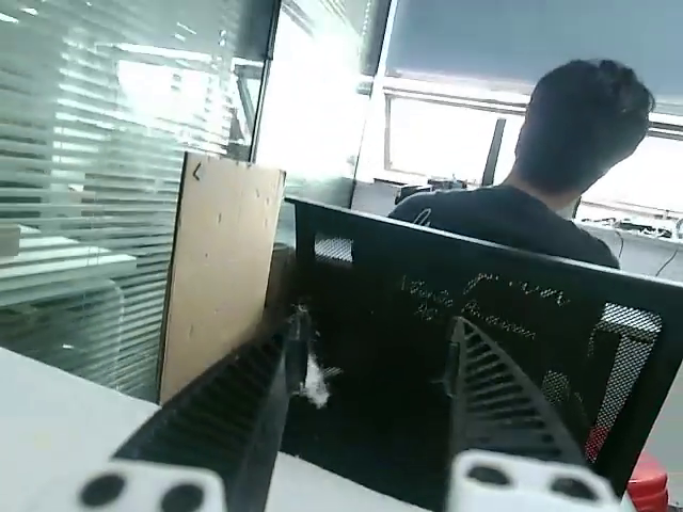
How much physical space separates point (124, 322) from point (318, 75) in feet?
3.001

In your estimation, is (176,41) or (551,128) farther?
(176,41)

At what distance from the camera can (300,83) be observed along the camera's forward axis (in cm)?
141.1

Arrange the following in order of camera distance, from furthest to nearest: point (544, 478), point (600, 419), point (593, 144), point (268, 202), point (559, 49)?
point (559, 49)
point (268, 202)
point (593, 144)
point (600, 419)
point (544, 478)

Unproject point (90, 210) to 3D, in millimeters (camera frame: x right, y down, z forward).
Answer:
(-492, -86, 908)

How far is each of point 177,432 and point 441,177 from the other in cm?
186.5

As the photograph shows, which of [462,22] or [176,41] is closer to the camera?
[176,41]

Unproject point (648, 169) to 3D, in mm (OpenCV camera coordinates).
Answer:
(1059, -312, 1725)

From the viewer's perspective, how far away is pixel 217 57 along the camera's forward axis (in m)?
1.096

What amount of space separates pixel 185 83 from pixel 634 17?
4.755 ft

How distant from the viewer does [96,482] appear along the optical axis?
0.236ft

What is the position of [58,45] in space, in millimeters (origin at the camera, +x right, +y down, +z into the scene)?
(-475, -342, 777)

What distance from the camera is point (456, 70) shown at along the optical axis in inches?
69.41

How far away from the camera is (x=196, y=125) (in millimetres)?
1095

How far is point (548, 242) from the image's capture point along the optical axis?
0.769 m

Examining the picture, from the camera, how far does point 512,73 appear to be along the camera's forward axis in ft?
5.594

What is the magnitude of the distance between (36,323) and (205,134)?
0.530 m

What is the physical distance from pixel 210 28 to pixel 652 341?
102.4cm

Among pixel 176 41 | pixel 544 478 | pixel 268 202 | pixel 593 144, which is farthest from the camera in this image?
pixel 268 202

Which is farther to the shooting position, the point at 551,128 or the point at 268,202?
the point at 268,202

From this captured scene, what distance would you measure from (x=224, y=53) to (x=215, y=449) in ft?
3.855

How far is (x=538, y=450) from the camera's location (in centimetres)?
8.1

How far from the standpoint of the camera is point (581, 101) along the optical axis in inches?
30.74
